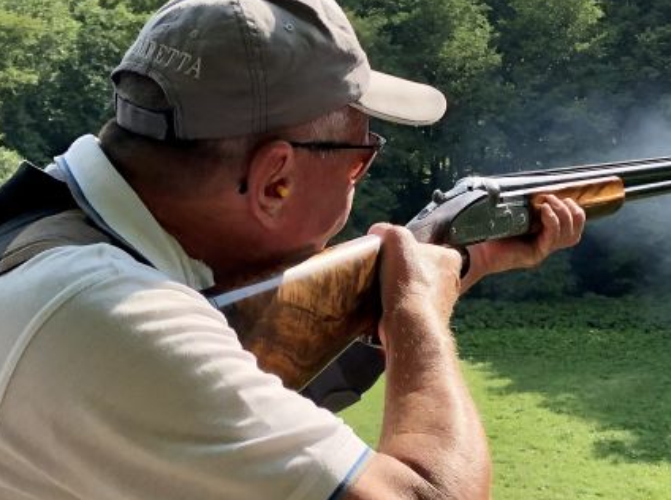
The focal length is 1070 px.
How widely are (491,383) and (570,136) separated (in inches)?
425

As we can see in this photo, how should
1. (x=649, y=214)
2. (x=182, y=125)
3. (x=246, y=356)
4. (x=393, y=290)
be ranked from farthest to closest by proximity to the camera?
(x=649, y=214) > (x=393, y=290) > (x=182, y=125) > (x=246, y=356)

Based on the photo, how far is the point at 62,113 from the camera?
1421 inches

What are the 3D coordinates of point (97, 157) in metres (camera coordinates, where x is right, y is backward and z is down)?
(-0.39, -1.78, -0.15)

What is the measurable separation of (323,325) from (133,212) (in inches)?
20.0

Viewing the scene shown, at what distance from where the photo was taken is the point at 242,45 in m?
1.73

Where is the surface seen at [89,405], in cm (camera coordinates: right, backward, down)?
(-31, -135, 20)

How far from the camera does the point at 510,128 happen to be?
111ft

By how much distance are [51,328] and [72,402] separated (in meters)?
0.10

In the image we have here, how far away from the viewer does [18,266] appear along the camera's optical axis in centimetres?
148

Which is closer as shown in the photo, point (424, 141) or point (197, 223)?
point (197, 223)

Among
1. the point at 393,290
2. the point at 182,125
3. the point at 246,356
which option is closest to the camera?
the point at 246,356

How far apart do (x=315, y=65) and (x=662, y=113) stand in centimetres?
3201

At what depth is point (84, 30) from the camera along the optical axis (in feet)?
124

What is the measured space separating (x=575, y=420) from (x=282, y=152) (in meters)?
21.5

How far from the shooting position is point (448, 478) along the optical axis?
1501mm

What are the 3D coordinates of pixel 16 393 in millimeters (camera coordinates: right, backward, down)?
(-405, -1363, 183)

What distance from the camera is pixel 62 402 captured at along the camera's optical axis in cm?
135

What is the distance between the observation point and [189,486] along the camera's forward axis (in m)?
1.35

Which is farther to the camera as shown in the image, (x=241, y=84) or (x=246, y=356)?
(x=241, y=84)

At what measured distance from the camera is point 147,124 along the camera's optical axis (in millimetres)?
1756

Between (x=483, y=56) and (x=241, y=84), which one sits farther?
(x=483, y=56)

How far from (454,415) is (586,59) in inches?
1337
